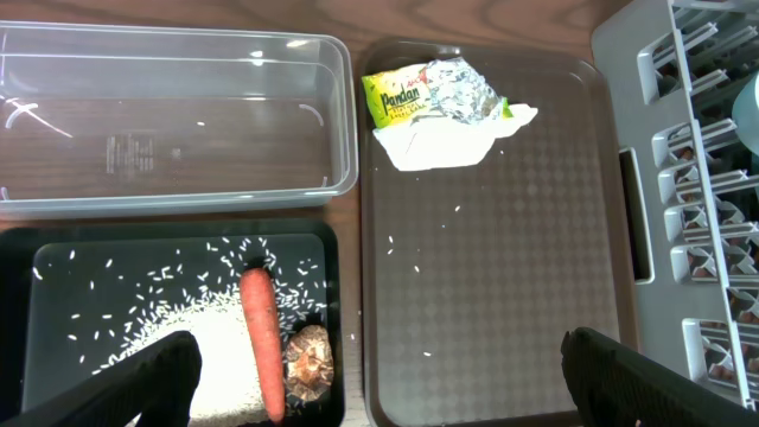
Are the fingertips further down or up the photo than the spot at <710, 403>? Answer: Up
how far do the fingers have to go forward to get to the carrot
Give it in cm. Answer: 19.7 cm
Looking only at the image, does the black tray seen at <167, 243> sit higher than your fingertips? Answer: Yes
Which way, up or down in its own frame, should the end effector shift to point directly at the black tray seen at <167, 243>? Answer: Down
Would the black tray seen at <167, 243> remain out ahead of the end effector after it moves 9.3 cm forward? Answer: Yes
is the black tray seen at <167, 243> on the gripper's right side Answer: No
